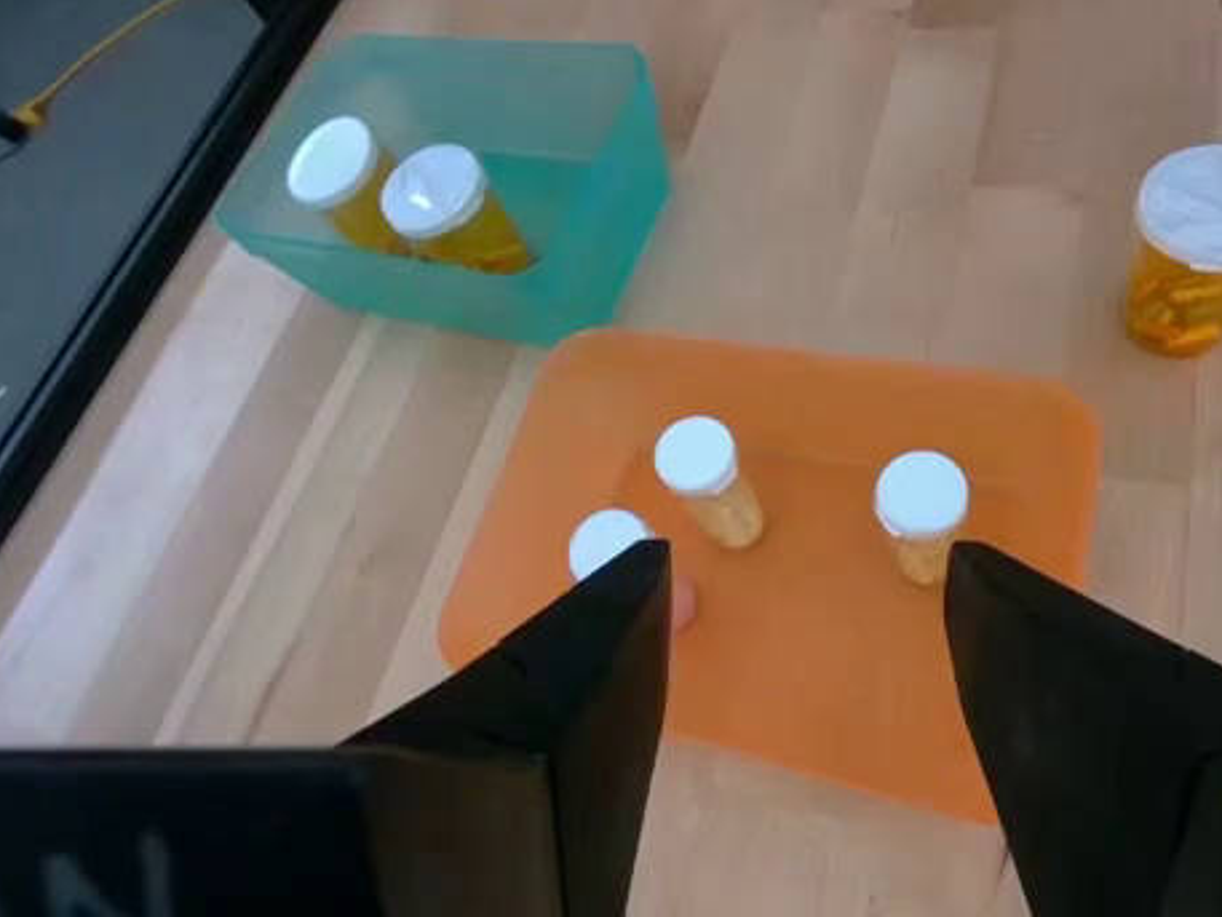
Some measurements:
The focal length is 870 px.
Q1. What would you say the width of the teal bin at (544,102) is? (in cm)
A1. About 13.9 centimeters.

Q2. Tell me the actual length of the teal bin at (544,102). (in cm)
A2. About 20.0 centimeters.

